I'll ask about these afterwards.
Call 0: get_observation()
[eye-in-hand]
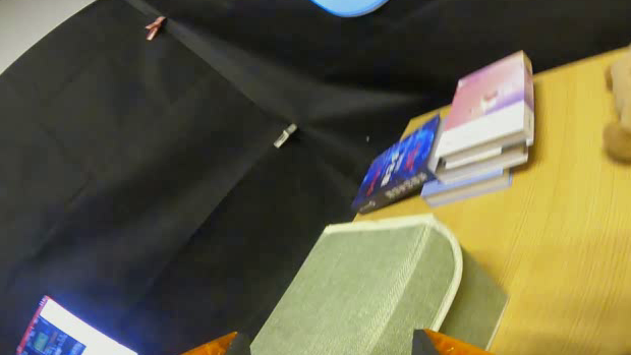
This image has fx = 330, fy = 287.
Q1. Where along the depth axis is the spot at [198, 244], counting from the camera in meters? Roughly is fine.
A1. 1.02m

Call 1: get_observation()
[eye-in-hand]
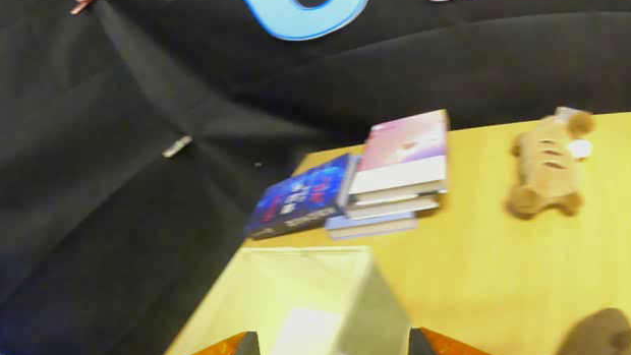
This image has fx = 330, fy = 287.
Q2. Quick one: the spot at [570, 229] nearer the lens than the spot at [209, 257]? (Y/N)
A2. Y

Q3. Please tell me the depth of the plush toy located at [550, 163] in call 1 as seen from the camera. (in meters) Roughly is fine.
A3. 0.42m

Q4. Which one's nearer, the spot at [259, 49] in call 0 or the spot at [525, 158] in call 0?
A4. the spot at [525, 158] in call 0

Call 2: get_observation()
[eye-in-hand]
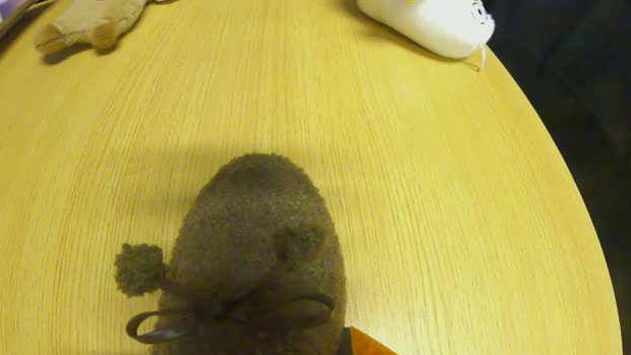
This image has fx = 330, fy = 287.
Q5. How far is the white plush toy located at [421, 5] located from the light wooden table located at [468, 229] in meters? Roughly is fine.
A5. 0.26m

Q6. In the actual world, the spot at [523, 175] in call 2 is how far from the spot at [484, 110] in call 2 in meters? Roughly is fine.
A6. 0.09m

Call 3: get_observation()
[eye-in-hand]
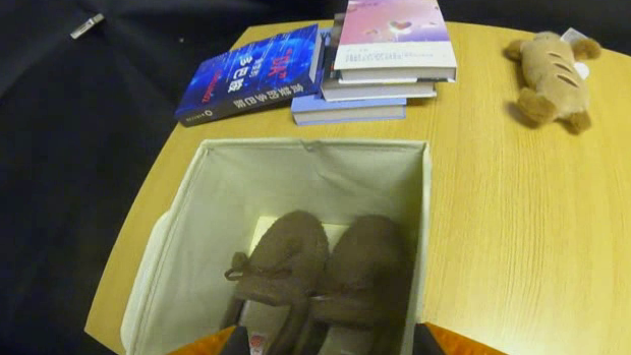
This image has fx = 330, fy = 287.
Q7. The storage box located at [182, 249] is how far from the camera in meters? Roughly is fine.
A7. 0.26m

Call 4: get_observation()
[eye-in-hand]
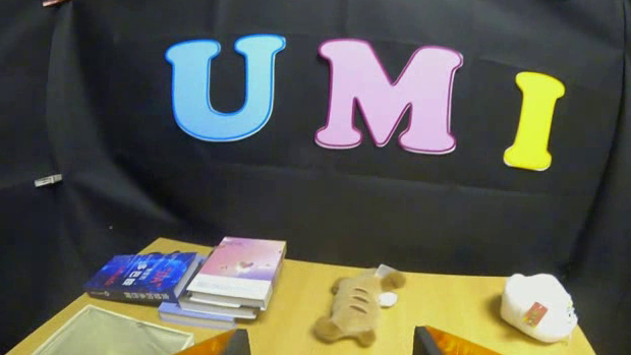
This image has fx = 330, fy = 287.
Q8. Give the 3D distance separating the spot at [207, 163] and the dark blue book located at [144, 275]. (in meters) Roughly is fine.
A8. 0.40m

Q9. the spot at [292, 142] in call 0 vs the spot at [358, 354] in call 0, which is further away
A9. the spot at [292, 142] in call 0

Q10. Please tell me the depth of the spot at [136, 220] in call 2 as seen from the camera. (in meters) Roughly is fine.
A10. 0.20m

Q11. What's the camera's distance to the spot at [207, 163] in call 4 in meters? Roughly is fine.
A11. 0.91m

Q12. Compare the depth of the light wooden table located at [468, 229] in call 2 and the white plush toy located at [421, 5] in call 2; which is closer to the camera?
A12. the light wooden table

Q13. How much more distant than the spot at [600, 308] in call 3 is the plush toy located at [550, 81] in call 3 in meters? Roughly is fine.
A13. 0.12m

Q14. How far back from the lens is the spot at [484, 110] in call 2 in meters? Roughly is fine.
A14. 0.31m

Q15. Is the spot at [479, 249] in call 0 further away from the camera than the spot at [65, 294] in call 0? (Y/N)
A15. N

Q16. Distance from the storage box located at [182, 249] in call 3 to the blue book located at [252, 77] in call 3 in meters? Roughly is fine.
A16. 0.35m

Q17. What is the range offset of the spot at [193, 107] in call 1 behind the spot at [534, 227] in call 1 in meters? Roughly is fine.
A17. 0.64m

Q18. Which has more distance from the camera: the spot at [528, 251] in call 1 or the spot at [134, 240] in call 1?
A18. the spot at [134, 240] in call 1

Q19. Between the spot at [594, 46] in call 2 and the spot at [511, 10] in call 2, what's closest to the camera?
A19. the spot at [594, 46] in call 2

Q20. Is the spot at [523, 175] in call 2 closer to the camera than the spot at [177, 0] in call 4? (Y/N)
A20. Y

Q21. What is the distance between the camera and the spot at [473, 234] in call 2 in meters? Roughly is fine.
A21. 0.22m

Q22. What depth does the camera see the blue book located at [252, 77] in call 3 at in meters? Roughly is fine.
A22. 0.50m

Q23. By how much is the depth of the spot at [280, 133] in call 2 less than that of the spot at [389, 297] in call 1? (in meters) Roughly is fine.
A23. 0.09m

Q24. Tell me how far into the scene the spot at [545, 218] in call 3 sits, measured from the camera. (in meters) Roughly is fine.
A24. 0.33m

